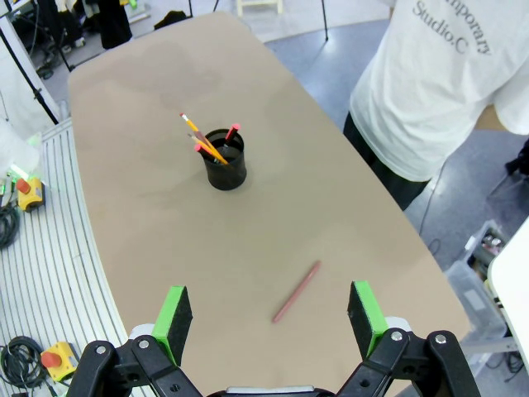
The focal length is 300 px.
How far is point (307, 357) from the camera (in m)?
0.47
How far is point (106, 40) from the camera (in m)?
1.61
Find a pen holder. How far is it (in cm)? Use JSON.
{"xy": [225, 177], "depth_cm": 56.8}
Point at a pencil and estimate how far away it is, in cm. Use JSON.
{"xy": [316, 265], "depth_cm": 54.2}
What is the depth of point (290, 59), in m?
2.18
